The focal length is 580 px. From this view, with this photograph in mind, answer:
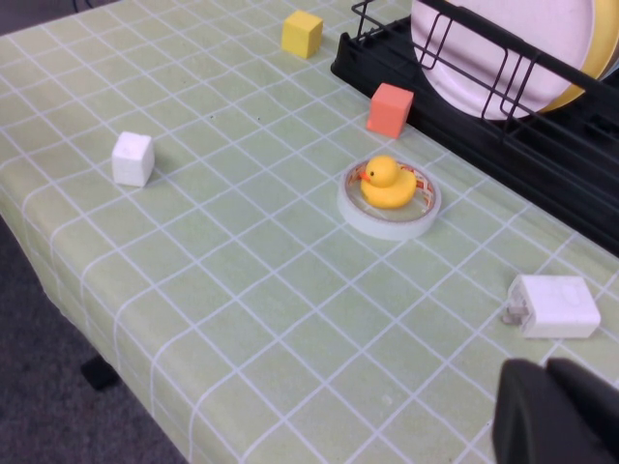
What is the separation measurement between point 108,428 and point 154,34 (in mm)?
778

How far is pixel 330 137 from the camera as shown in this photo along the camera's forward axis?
0.57 metres

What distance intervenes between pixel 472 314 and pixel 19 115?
0.44m

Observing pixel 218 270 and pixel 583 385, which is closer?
pixel 583 385

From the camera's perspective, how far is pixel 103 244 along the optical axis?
0.46m

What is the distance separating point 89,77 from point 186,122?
0.395ft

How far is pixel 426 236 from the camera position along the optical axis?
0.51 metres

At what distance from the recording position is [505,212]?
1.760 ft

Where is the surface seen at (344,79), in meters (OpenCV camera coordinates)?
(0.040, -0.180, 0.641)

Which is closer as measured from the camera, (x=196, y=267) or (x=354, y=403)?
(x=354, y=403)

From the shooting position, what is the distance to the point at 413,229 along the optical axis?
1.634ft

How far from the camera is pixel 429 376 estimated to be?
422mm

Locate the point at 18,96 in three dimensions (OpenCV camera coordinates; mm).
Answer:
(-278, -143, 570)

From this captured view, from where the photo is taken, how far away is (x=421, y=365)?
42.7cm

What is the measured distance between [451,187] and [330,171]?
114 millimetres

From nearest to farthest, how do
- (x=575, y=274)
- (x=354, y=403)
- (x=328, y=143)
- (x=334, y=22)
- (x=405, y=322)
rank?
(x=354, y=403)
(x=405, y=322)
(x=575, y=274)
(x=328, y=143)
(x=334, y=22)

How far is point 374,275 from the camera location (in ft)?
1.55

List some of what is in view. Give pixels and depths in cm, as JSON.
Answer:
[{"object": "white adapter", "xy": [553, 304], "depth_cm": 44.3}]
